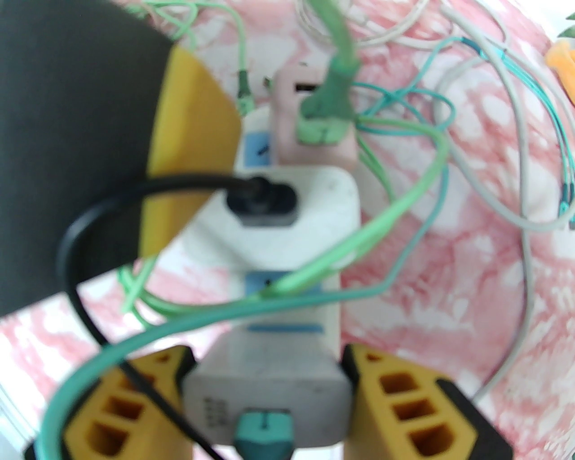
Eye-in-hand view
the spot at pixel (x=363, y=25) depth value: 6.4 inches
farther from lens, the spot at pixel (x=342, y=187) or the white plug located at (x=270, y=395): the spot at pixel (x=342, y=187)
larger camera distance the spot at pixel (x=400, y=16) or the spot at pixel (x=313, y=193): the spot at pixel (x=400, y=16)
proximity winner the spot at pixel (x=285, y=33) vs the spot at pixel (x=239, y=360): the spot at pixel (x=239, y=360)
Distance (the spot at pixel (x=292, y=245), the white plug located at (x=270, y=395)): 1.9 inches
